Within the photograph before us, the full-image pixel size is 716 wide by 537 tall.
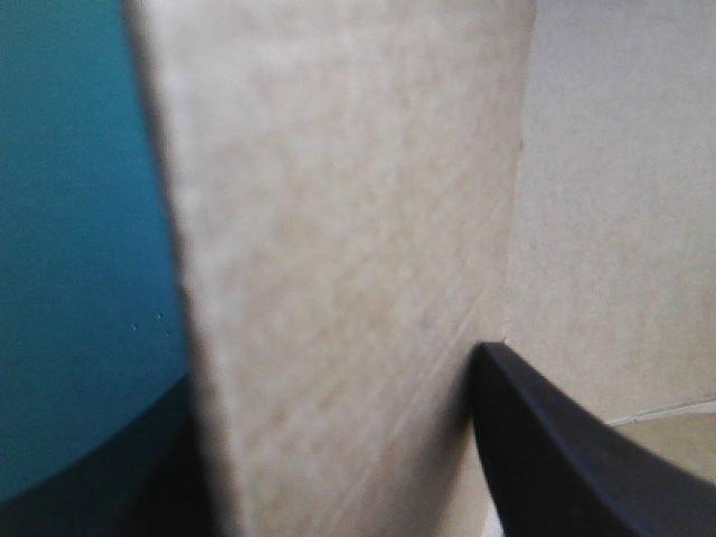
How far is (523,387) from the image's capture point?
9.5 centimetres

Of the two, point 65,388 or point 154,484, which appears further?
point 65,388

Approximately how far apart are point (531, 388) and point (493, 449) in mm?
18

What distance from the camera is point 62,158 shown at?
30.7 cm

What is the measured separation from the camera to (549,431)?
82 millimetres

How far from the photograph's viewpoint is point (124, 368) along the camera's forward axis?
29.1 cm

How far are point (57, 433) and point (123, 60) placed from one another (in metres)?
0.207

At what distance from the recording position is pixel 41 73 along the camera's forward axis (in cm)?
31.4

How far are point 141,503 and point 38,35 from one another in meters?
0.329

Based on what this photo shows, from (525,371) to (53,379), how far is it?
0.263 metres

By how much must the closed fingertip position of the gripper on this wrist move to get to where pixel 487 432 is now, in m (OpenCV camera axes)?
(0.025, 0.006, -0.011)

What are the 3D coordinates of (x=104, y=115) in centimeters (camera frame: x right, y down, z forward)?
(-14.1, -7.1, 31.6)

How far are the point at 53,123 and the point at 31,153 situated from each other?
0.020m

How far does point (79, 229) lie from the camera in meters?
0.301

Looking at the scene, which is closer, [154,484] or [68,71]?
[154,484]

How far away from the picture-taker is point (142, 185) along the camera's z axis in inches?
12.28

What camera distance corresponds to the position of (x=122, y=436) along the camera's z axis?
8.2 cm

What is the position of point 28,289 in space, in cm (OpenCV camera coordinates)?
(-16.9, 2.5, 29.0)

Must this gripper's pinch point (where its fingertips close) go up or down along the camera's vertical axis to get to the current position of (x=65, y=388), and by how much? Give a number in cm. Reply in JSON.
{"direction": "down", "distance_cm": 4.4}

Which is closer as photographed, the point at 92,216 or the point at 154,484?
the point at 154,484

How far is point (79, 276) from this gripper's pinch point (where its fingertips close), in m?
0.230

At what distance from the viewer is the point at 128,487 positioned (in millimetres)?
69

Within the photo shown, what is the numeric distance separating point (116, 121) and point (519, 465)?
0.969 feet

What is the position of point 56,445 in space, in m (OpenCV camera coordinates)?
(-0.148, 0.102, 0.278)

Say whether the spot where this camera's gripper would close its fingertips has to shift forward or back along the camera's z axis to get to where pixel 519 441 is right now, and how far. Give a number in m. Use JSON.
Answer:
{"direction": "back", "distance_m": 0.028}
